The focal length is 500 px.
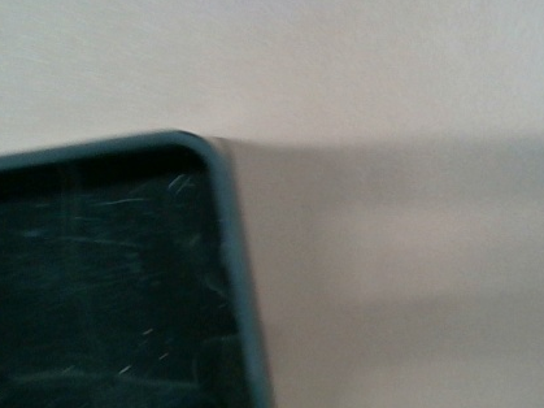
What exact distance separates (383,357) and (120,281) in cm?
14.4

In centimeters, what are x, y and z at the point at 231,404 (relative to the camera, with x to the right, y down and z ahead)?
(-2.2, 11.0, 27.0)

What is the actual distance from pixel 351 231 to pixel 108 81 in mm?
134

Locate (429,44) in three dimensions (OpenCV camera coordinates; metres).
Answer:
(0.071, -0.072, 0.230)

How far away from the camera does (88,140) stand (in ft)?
0.794

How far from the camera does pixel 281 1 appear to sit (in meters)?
0.228

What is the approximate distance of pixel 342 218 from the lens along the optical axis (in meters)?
0.248

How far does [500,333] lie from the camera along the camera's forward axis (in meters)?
0.259

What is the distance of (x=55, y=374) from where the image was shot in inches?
10.53

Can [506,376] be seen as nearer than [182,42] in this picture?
No

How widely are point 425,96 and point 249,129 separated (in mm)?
83

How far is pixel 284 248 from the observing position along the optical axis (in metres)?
0.251

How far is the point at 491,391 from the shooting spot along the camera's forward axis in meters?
0.266

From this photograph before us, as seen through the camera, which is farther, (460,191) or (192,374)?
(192,374)

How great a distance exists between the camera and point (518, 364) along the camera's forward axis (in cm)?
26.3

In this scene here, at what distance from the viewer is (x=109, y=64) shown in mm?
235

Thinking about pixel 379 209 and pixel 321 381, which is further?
pixel 321 381

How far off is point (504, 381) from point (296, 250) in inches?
5.47

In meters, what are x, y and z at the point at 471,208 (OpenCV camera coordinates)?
(0.099, 0.002, 0.245)

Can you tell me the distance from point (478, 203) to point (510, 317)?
6.7 centimetres

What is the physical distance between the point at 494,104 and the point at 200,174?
14.2 centimetres
